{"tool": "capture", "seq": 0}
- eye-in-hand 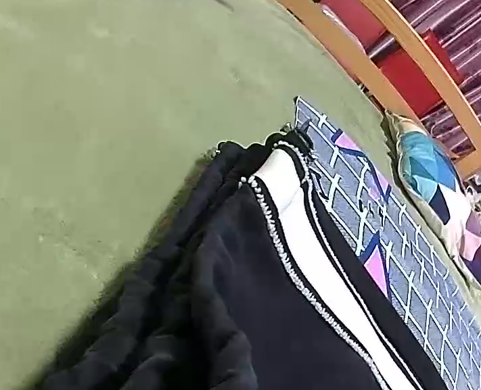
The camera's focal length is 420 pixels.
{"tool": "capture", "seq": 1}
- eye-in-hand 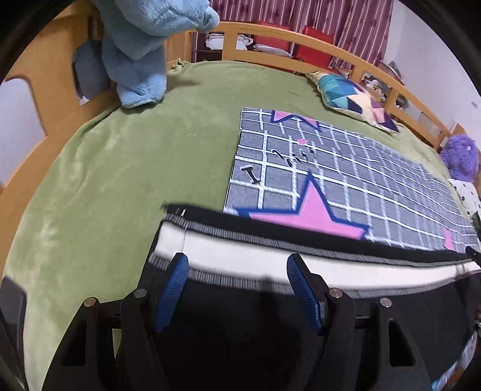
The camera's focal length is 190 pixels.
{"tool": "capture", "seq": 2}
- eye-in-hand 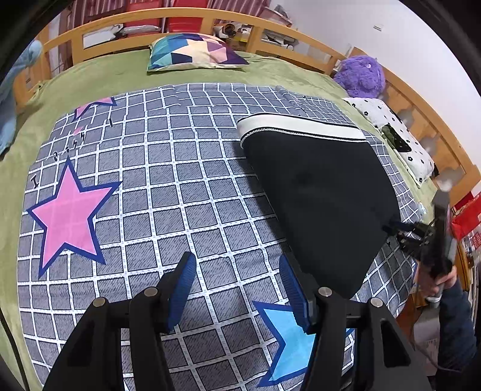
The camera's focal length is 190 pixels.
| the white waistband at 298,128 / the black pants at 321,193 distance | 116 millimetres |
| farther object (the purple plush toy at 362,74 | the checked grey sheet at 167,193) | the purple plush toy |
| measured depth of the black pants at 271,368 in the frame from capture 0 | 152 millimetres |
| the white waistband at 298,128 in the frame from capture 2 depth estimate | 270 millimetres |
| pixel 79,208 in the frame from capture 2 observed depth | 190 millimetres |
